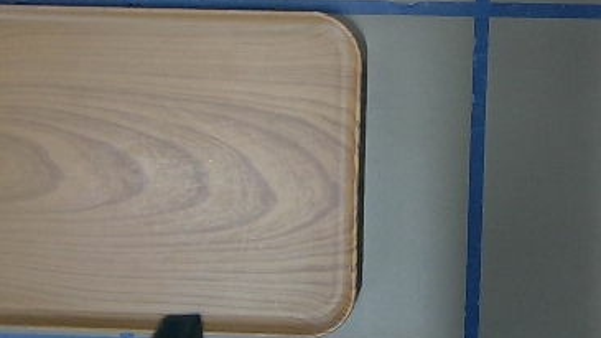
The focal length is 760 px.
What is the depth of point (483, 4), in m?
0.519
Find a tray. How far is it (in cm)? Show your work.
Pixel: (124, 169)
Endpoints: (128, 328), (138, 9)
Span in the image = sqrt((138 - 128)^2 + (328 - 9)^2) = 319 px
True span ≈ 22.5 cm
Depth = focal length * true span / span in the image = 760 * 22.5 / 319 = 53.6 cm
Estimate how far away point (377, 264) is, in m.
0.534
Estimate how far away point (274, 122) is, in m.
0.526
